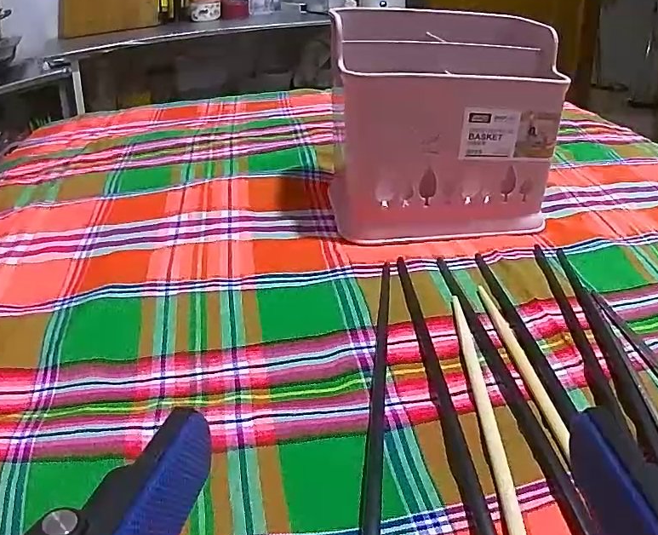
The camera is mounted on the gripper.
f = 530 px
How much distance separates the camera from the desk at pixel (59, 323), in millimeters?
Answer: 265 millimeters
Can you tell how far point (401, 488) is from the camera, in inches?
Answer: 7.3 inches
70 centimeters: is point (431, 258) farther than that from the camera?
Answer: no
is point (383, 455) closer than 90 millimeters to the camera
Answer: no
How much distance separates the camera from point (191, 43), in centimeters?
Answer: 155.1 centimeters
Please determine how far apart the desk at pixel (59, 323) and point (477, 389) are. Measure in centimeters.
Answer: 22.3 centimeters
